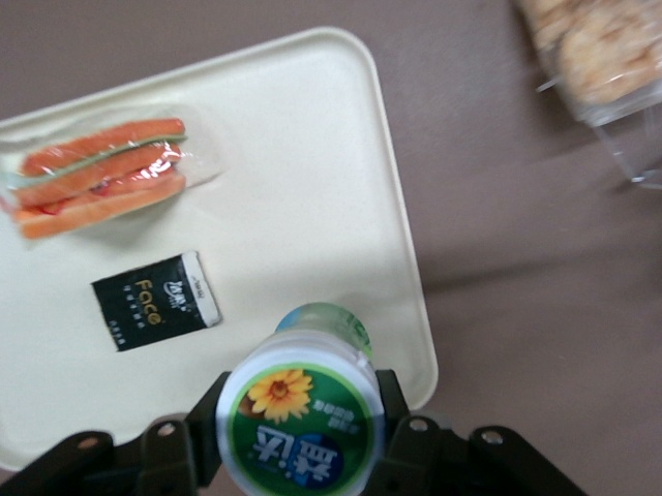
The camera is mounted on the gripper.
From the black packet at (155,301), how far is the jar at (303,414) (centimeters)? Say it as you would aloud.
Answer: Nineteen centimetres
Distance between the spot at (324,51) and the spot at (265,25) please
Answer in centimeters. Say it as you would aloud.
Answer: Four centimetres
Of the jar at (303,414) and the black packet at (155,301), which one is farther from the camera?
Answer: The black packet
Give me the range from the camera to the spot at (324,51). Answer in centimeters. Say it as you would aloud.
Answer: Twenty-six centimetres
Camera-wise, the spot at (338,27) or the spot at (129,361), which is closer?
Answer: The spot at (338,27)
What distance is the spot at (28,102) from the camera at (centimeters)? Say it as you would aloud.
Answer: Twenty-nine centimetres
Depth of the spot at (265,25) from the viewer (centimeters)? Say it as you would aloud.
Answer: Twenty-seven centimetres
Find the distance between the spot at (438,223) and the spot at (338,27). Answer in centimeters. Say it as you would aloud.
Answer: Fifteen centimetres
